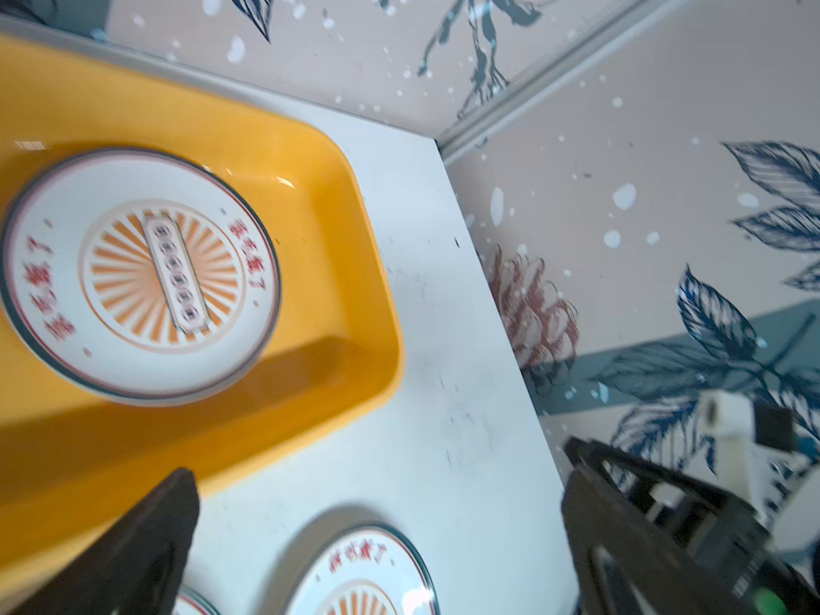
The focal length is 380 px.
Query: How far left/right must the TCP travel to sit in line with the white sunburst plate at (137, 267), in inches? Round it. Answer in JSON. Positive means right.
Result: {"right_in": -7}
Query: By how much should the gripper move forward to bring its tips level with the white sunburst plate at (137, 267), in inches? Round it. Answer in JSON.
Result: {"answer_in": 7}
